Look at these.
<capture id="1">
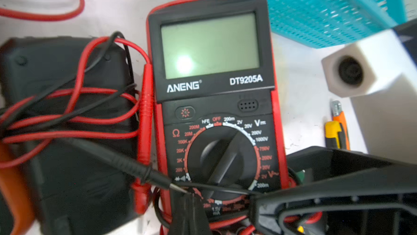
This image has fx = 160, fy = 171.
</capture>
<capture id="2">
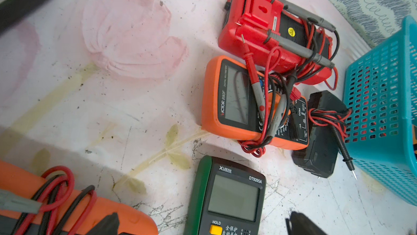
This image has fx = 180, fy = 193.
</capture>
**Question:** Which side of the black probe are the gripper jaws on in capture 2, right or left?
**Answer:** left

